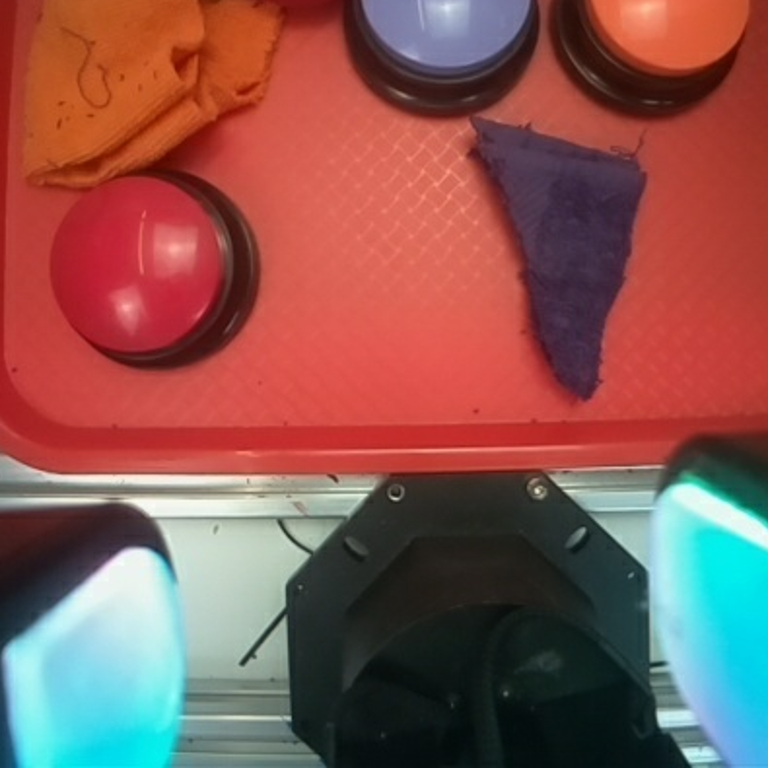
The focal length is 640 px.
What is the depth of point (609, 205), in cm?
29.8
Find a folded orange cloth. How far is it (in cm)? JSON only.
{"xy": [131, 67], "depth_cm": 28.9}
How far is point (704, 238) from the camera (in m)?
0.31
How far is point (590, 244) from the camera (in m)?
0.30
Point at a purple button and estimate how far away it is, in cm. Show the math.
Location: (446, 4)
Edge pixels: (352, 0), (533, 0)
Size in the image = 533 − 352 = 181 px
Real size ≈ 8.2 cm
Distance = focal length × real size / size in the image = 640 × 8.2 / 181 = 29.0 cm
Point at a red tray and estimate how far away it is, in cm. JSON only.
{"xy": [415, 399], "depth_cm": 30.5}
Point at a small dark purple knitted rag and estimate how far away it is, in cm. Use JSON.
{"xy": [568, 238], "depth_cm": 29.6}
